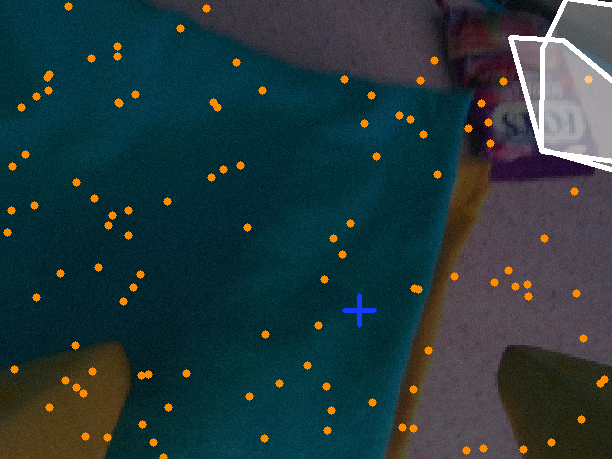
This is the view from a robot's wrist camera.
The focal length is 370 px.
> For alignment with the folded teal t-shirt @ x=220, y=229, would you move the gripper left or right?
left
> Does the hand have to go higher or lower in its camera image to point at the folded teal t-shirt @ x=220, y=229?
up
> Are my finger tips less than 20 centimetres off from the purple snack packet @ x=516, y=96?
no
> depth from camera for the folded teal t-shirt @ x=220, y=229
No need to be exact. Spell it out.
thirteen centimetres
